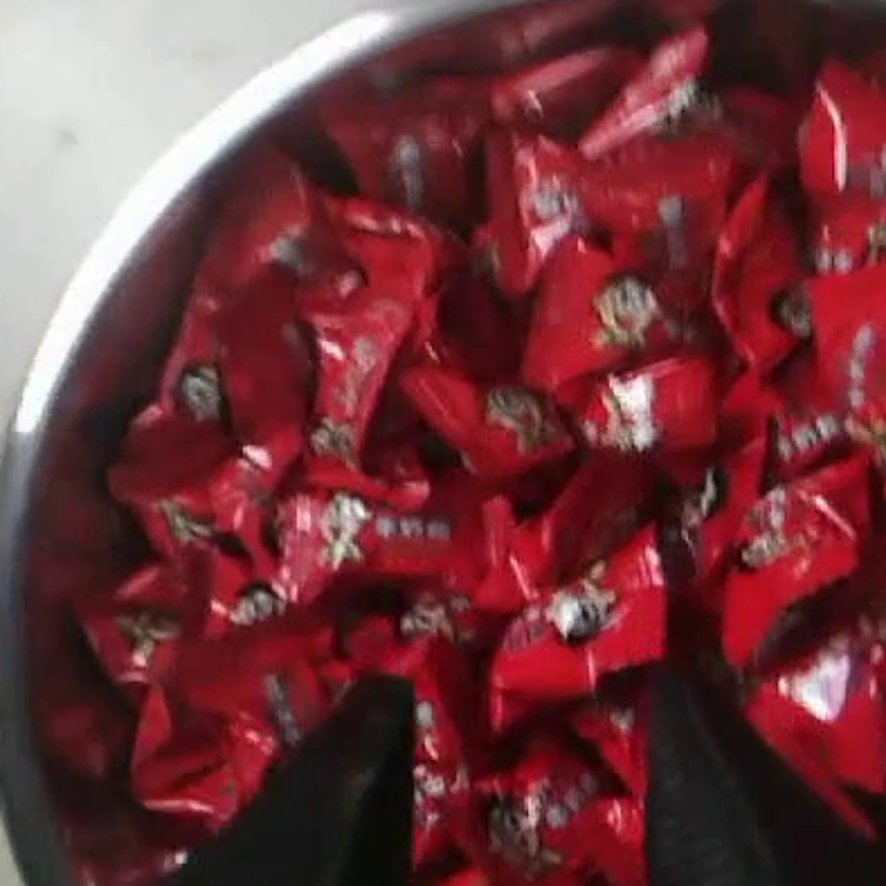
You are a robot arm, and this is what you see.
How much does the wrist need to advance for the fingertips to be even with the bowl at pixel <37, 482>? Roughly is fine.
10 cm
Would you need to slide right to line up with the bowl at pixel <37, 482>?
No
